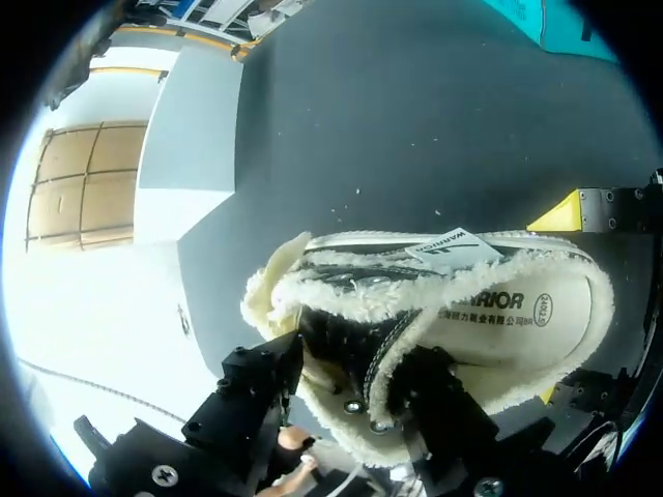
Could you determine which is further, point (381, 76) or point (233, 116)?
point (233, 116)

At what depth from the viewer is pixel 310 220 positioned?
19.8 centimetres

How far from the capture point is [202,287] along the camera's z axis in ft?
1.284

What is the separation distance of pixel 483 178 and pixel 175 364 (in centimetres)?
161.0

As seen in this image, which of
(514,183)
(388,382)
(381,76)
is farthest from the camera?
(381,76)

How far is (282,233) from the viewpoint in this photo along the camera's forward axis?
0.222 m

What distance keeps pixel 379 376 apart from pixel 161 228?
463 millimetres

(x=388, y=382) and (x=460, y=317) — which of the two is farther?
(x=460, y=317)

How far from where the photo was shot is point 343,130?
168 mm

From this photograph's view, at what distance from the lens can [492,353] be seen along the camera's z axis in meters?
0.093

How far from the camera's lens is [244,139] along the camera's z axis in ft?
0.844

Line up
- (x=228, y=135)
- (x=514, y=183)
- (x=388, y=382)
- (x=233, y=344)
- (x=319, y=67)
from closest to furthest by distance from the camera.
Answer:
(x=388, y=382) < (x=514, y=183) < (x=319, y=67) < (x=228, y=135) < (x=233, y=344)

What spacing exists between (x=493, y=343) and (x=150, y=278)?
1.490 m

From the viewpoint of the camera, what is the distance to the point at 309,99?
0.613 ft

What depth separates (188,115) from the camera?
20.2 cm

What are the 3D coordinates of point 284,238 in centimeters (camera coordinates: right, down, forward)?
(-5.5, -1.7, 22.0)

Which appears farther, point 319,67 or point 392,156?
point 319,67

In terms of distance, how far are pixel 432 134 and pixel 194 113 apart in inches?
11.99

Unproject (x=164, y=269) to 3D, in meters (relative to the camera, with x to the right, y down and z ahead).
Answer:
(-1.070, 0.088, 1.035)

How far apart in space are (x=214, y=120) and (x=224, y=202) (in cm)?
13.1

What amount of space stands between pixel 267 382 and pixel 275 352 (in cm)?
1.7

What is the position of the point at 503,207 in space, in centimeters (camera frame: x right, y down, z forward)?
(10.4, -3.0, 10.6)

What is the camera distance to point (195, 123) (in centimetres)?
21.4
